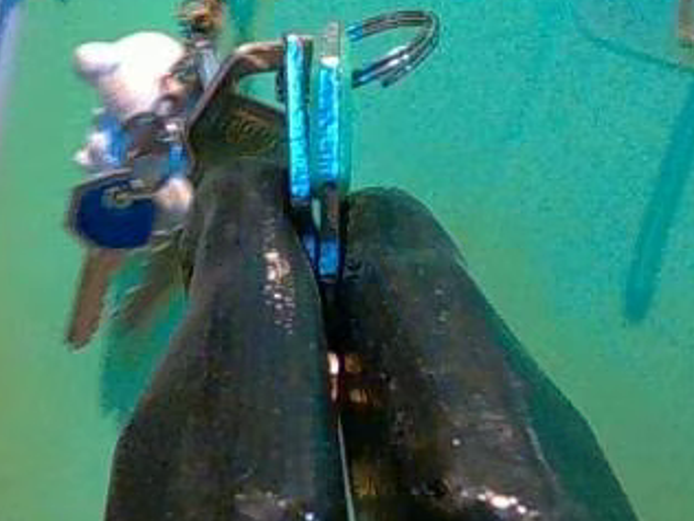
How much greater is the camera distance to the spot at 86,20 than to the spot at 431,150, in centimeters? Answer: approx. 5.6 centimetres
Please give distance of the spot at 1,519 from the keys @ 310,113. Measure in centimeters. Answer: approx. 25.3 centimetres
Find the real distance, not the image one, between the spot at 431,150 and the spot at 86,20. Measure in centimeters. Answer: approx. 11.7 centimetres
